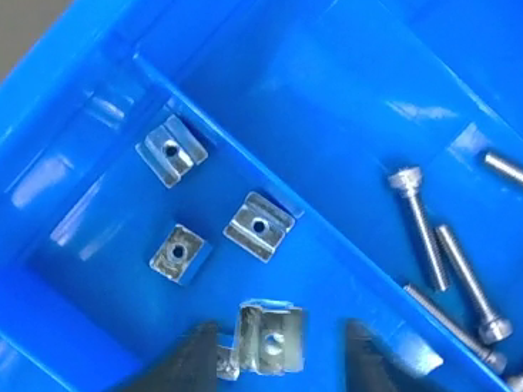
Centring the little square silver nut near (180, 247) horizontally in the frame: does it need to travel right or left?
Right

which direction does the blue tray near (339, 53) need to go to line up with the gripper, right or left as seen in the picture?
Left

To reach the little square silver nut, which vertical direction in the picture must the blue tray near (339, 53) travel?
Down

